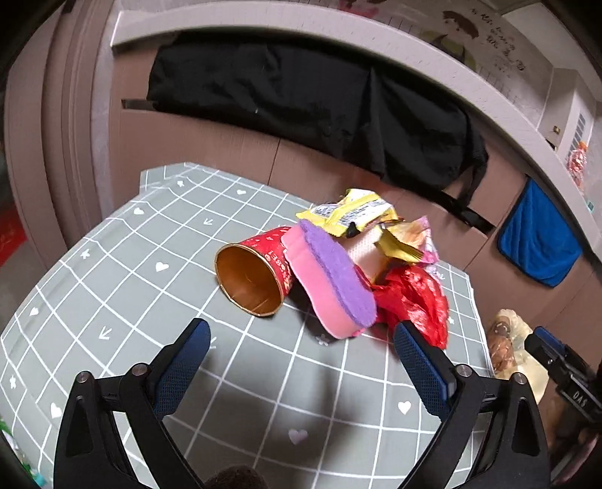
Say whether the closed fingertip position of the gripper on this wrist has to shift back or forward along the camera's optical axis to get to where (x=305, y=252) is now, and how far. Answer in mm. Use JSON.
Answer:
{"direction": "forward", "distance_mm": 61}

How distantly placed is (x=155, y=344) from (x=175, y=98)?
1.408 feet

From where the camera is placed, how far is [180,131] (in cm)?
37.7

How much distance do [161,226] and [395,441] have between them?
1.166 ft

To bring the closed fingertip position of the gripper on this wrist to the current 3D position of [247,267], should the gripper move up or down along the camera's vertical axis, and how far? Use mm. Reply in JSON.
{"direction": "up", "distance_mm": 22}

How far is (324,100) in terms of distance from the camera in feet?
0.94

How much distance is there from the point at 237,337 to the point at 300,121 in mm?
312

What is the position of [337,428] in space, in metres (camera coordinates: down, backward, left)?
(0.145, -0.151, -0.030)

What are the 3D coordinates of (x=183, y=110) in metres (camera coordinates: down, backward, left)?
(-0.281, -0.345, 0.230)

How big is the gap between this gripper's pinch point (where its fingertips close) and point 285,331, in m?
0.09

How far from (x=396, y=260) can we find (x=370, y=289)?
4.1 cm

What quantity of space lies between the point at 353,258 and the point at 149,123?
1.676 ft

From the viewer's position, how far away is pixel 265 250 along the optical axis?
0.624 ft

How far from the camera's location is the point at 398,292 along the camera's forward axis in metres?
0.20

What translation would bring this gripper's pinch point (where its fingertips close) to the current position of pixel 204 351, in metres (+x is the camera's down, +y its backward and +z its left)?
(0.013, 0.032, 0.047)

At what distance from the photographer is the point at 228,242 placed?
0.28 metres

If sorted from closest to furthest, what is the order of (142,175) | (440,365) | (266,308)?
(440,365) < (266,308) < (142,175)

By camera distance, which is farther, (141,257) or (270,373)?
(141,257)

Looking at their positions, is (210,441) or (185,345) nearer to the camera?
(185,345)

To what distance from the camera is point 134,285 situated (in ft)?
0.62

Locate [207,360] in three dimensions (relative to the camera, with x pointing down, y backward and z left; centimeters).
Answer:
(8.8, -16.6, 7.8)

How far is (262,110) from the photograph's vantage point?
1.036ft

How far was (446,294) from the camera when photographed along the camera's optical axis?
0.34 m

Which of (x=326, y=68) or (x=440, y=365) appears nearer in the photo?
(x=440, y=365)

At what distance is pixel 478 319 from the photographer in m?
0.31

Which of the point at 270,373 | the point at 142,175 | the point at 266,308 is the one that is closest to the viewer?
the point at 270,373

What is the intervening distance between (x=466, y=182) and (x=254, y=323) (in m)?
0.39
